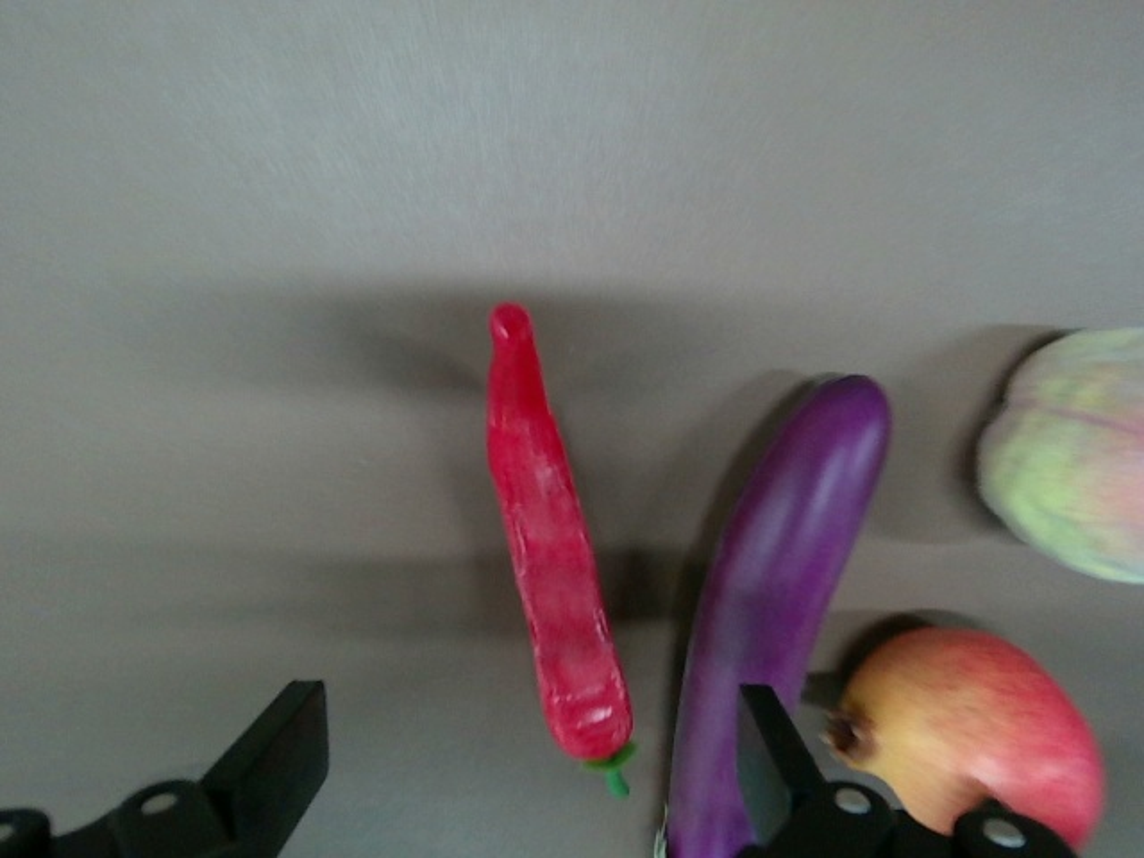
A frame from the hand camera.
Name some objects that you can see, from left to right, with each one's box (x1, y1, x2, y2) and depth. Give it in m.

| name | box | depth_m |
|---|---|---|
| red chili pepper | [488, 304, 635, 795] | 0.229 |
| purple eggplant | [667, 375, 890, 858] | 0.209 |
| red pomegranate | [828, 627, 1105, 849] | 0.221 |

